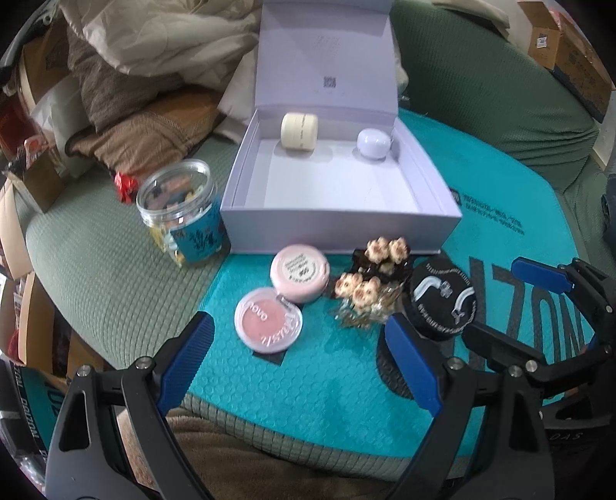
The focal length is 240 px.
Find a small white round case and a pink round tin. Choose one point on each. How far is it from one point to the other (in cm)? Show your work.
Small white round case: pixel (372, 142), depth ≈ 29.0 cm
Pink round tin: pixel (300, 277), depth ≈ 18.6 cm
Difference in the image plane ≈ 19.3 cm
Depth difference = 29.0 - 18.6 = 10.4 cm
Total distance = sqrt(difference in the image plane^2 + depth difference^2) = sqrt(19.3^2 + 10.4^2) = 21.9 cm
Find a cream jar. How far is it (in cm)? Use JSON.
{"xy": [299, 129], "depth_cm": 28.3}
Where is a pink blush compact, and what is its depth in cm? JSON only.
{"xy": [268, 325], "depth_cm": 17.5}
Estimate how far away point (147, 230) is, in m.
0.243
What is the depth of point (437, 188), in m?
0.219
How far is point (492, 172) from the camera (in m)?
0.341
